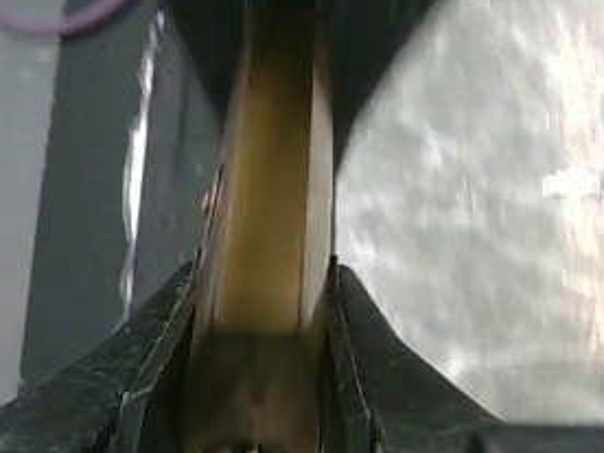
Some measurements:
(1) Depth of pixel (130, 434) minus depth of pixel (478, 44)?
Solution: Roughly -0.360 m
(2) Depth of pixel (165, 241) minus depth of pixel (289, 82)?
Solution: Roughly 0.316 m
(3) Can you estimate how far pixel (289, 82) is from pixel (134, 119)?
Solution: Roughly 0.353 m
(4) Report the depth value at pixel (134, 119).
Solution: Roughly 0.461 m
